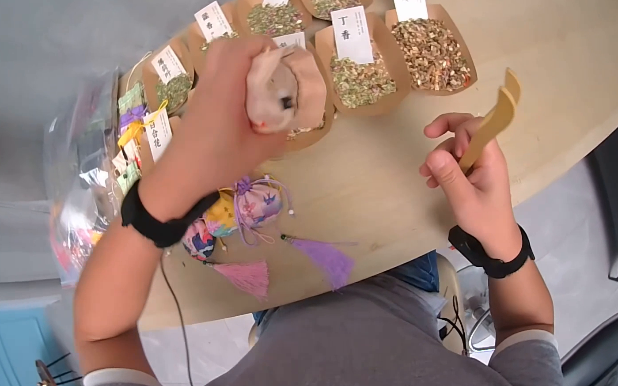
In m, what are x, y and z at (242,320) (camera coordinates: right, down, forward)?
(-0.301, 0.589, 1.123)

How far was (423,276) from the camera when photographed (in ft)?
1.57

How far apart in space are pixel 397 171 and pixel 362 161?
0.05 m

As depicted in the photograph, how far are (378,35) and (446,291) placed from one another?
0.53 metres

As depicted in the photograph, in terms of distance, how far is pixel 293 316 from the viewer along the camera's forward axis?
1.223 ft

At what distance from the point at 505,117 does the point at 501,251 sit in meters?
0.16

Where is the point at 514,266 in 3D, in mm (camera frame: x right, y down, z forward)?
(220, 83, 222)

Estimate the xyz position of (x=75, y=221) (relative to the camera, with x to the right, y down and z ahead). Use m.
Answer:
(-0.476, 0.070, 0.401)

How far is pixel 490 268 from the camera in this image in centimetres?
24.0

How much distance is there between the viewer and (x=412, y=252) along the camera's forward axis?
14.01 inches

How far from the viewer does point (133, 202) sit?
18.3 centimetres

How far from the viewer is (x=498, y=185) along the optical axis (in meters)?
0.19

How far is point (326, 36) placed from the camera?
15.12 inches

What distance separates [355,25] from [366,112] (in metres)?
0.15

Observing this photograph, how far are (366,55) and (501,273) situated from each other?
355 mm

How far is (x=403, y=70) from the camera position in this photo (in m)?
0.35

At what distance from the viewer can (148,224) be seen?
18.6 cm

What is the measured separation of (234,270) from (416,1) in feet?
1.73
